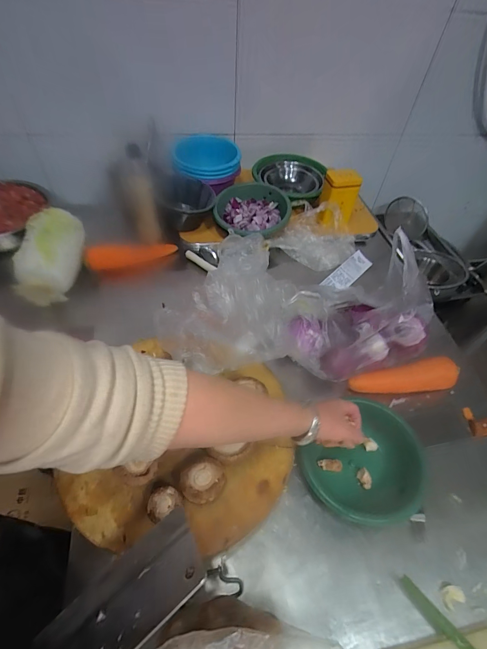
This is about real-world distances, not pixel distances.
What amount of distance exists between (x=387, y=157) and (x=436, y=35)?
36.3 cm

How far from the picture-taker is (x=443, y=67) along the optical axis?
100.9 centimetres

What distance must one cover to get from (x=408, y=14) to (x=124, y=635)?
1.32m

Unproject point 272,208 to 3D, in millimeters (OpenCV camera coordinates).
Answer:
(82, -316, 906)

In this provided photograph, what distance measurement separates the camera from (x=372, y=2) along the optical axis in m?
0.77

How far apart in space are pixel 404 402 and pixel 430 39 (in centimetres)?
102.1

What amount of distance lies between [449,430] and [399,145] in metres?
1.09

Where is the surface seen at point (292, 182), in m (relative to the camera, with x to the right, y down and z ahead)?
(0.157, -0.444, 1.043)

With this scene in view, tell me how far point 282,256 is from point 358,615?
76.1 cm

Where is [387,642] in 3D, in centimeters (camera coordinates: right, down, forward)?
(19.1, 42.1, 37.3)

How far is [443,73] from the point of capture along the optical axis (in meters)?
1.02

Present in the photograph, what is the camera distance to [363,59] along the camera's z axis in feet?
3.01

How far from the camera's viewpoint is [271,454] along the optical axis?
1.536ft

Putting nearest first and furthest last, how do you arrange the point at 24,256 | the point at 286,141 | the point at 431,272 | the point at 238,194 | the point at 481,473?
the point at 481,473, the point at 24,256, the point at 238,194, the point at 431,272, the point at 286,141

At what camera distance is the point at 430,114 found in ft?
3.72

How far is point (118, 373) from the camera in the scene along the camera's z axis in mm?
257

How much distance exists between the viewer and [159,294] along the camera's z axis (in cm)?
78.6

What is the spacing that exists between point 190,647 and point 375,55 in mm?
1276

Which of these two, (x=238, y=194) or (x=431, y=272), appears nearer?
(x=238, y=194)

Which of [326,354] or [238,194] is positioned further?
[238,194]

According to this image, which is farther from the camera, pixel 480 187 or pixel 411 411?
pixel 480 187

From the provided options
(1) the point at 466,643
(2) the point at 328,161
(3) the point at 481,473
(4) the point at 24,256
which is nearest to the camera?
(1) the point at 466,643

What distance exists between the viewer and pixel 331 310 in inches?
26.12
